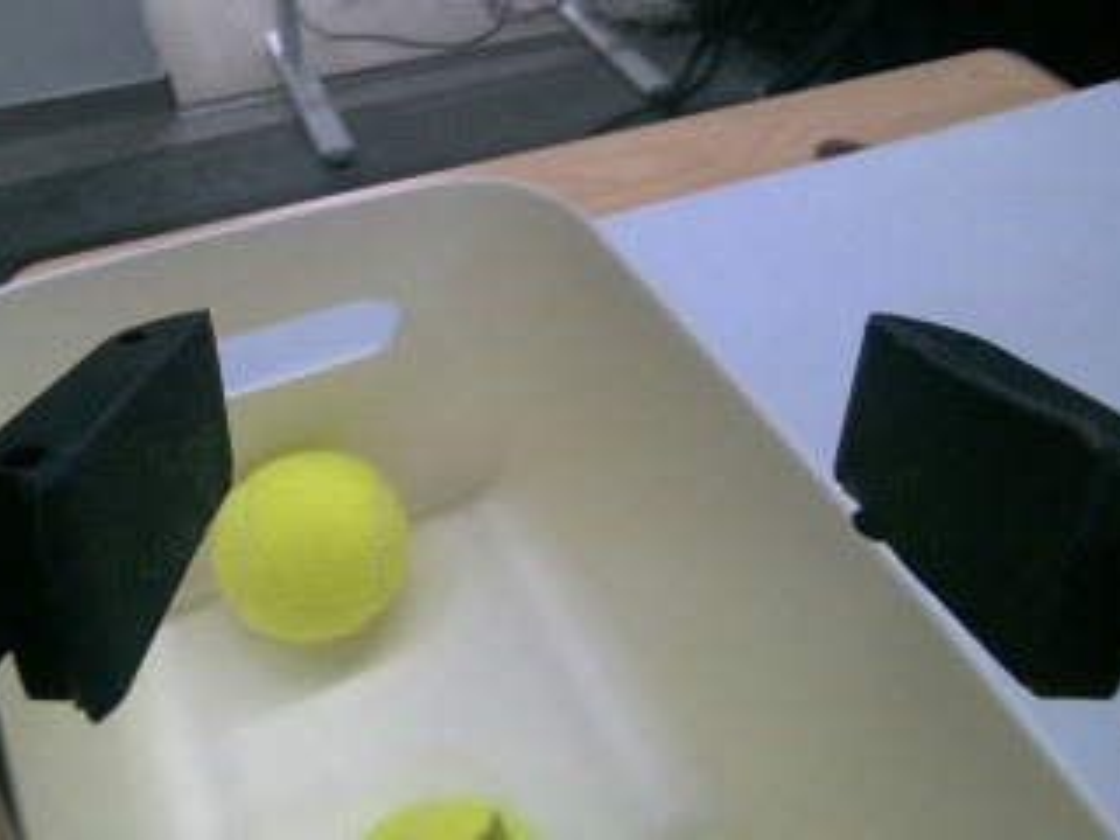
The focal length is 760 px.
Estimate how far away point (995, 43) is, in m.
1.356
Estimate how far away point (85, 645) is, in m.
0.070
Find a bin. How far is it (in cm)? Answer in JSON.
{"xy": [533, 218], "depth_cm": 22.5}
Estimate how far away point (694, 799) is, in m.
0.251
